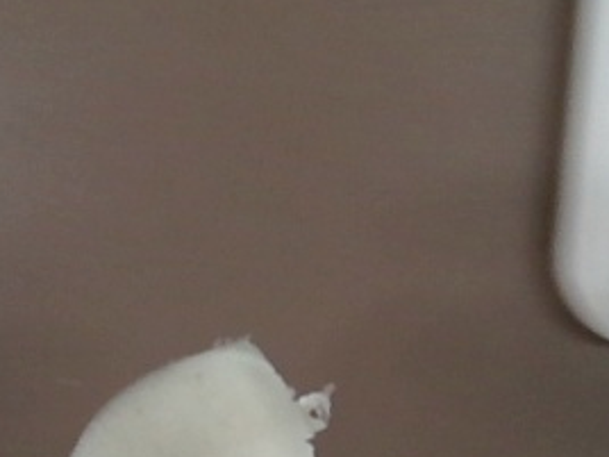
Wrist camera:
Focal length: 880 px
Prompt: From the spot at pixel (491, 5), how far is the spot at pixel (255, 258) (cm)?
Response: 12.3 cm

Prompt: How far is the spot at pixel (107, 346) from me, looking through this camera (cm)?
Response: 32.8 cm

Prompt: Is the spot at pixel (491, 5) in excess of 15 cm from the lens? (yes/no)
Response: Yes

Prompt: Is the spot at pixel (228, 446) or is the spot at pixel (471, 162) the farther one from the camera?
Response: The spot at pixel (471, 162)

Prompt: which one closer to camera, the spot at pixel (203, 449) or the spot at pixel (255, 258)?
Response: The spot at pixel (203, 449)

Prompt: Estimate the distance from the camera to the spot at pixel (480, 414). (Unit: cm)
Response: 33.3 cm

Prompt: Give me the direct distance from the spot at pixel (228, 446) to the spot at pixel (203, 449). (Unit: cm)
Response: 0.4 cm

